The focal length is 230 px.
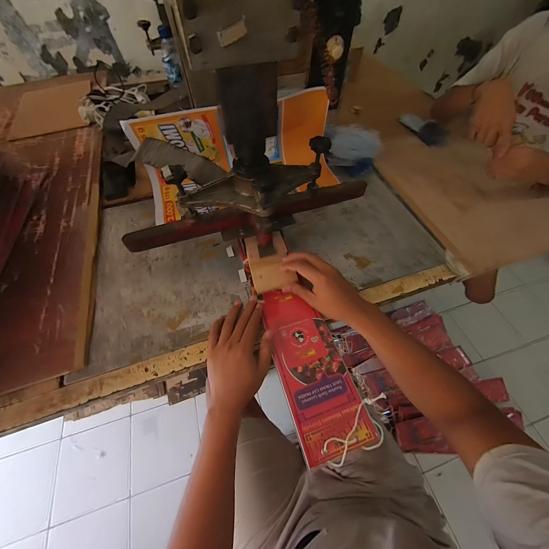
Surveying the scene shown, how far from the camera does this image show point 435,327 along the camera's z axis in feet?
4.020

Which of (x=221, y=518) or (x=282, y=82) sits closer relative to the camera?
(x=221, y=518)

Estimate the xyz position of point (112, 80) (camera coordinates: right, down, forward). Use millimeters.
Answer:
(-888, -1060, 1259)

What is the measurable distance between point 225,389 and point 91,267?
1.239ft

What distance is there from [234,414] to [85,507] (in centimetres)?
121.7

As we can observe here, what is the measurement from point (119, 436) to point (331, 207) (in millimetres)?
1377

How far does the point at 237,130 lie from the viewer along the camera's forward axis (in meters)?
0.309

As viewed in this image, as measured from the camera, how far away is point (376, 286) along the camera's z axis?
46.0 cm

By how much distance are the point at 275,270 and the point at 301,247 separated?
0.113 metres

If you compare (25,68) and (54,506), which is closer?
(54,506)

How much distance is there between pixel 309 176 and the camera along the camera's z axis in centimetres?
42.2

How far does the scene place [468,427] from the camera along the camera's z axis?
13.23 inches

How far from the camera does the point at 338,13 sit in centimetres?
45.5

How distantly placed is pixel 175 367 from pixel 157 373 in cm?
2.9

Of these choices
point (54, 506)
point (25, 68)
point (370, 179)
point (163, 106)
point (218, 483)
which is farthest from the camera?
point (25, 68)

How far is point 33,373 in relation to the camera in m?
0.367

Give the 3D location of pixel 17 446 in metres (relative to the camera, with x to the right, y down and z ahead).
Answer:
(-1.344, 0.901, 1.205)

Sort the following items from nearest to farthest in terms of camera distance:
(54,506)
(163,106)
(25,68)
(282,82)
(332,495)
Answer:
1. (332,495)
2. (282,82)
3. (163,106)
4. (54,506)
5. (25,68)

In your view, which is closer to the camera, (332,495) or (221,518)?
(221,518)

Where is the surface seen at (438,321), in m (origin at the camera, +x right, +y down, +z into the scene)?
(0.911, 0.260, 1.283)

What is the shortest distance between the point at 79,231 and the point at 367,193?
700mm

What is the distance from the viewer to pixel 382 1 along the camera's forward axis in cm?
138.0

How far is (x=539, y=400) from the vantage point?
1.340m
